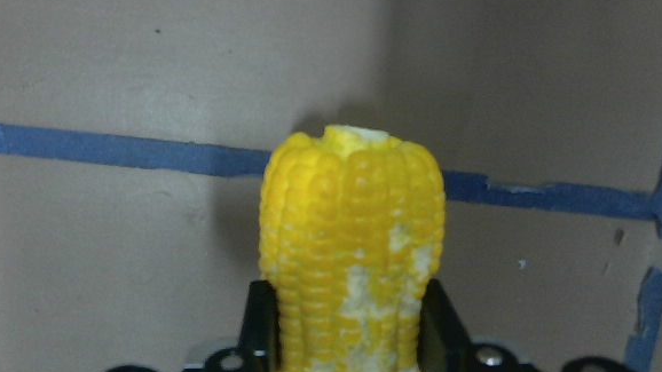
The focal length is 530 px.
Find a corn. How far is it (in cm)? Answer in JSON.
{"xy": [353, 197], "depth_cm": 12.5}
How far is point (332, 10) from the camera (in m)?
0.166
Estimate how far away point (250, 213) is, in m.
0.175
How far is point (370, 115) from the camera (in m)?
0.171
